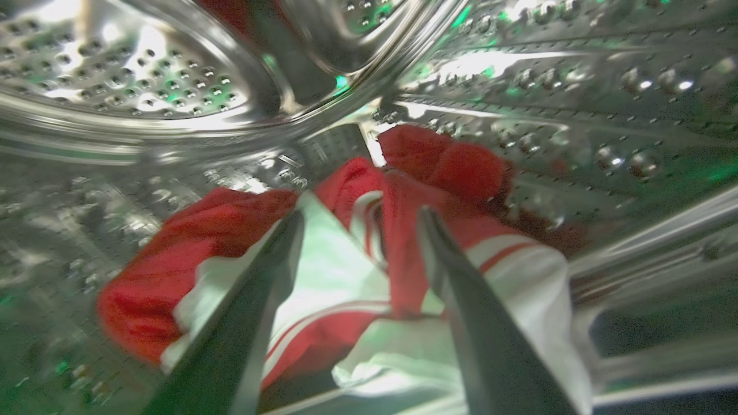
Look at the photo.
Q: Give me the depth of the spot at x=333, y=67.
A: 295 mm
